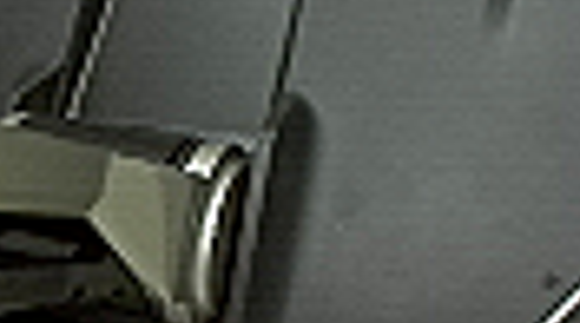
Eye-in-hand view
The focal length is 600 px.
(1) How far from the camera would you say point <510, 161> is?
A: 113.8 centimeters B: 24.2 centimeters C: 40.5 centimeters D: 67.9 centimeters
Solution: C
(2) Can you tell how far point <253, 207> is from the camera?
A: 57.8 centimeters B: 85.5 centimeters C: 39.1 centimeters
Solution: C
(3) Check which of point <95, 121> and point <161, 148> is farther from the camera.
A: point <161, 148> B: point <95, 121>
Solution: B
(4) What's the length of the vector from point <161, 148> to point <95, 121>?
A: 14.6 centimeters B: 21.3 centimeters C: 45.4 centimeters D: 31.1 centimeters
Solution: A
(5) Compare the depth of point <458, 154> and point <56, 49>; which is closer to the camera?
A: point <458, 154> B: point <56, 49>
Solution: A
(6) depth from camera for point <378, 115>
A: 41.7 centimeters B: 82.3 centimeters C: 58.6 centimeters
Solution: A
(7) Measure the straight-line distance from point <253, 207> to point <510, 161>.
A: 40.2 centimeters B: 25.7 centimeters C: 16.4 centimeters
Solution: C
